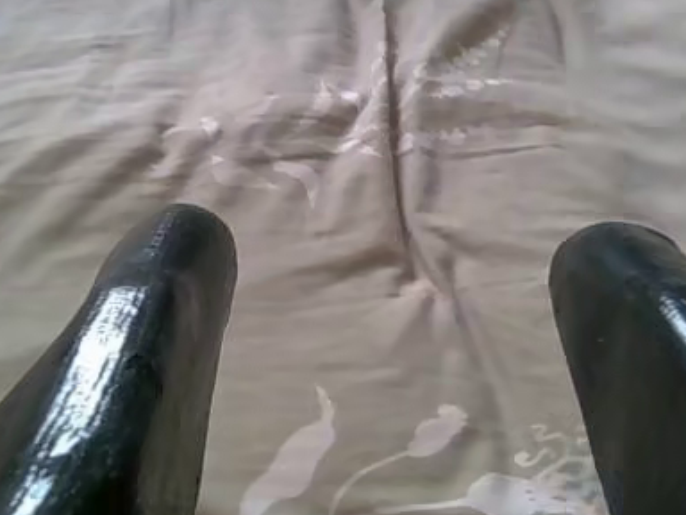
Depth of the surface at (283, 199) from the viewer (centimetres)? 40.6 centimetres.
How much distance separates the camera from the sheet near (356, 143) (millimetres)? 432 millimetres.
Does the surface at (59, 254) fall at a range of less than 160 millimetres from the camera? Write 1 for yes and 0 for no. 0
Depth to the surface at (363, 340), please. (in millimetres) 349 millimetres.
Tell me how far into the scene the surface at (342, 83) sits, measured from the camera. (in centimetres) 46.9 centimetres.
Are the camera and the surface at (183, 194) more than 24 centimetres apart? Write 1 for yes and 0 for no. 1
